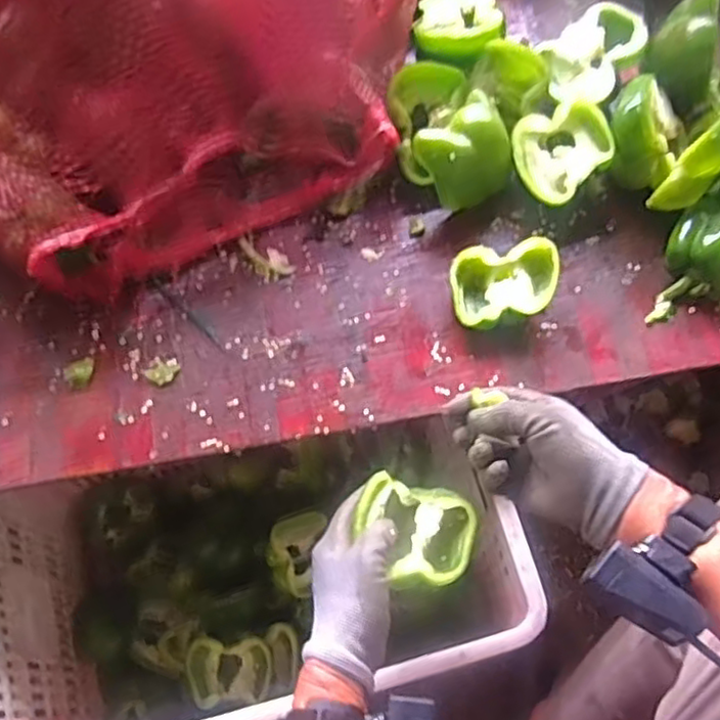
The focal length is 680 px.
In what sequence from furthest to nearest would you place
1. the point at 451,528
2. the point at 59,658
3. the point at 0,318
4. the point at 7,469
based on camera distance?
the point at 59,658
the point at 0,318
the point at 7,469
the point at 451,528

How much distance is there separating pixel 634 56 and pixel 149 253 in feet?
1.510

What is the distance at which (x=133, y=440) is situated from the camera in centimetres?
55.7

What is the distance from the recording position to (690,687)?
466mm

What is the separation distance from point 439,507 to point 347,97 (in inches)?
13.69

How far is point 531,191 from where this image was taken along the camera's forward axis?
0.641 meters

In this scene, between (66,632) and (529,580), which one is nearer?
(529,580)

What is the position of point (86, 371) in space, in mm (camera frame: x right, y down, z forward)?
(-227, 18, 591)

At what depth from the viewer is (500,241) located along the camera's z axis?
651 millimetres

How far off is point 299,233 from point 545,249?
216mm

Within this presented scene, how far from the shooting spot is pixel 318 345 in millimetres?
597

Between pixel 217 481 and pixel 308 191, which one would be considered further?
pixel 217 481

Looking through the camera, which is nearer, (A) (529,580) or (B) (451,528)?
(B) (451,528)

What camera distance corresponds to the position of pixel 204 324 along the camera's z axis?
0.612 meters

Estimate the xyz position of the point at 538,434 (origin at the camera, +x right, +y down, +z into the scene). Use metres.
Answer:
(0.120, 0.054, 0.450)

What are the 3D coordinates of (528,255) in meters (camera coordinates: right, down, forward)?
(0.140, -0.076, 0.591)

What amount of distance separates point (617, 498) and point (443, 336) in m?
0.225

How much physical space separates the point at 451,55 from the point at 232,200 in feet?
0.763

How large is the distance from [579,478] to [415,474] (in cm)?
42.3

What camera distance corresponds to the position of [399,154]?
2.139 feet

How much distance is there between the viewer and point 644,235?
0.640 meters

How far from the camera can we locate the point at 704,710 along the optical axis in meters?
0.442

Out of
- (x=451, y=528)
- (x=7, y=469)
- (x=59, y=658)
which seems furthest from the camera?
(x=59, y=658)
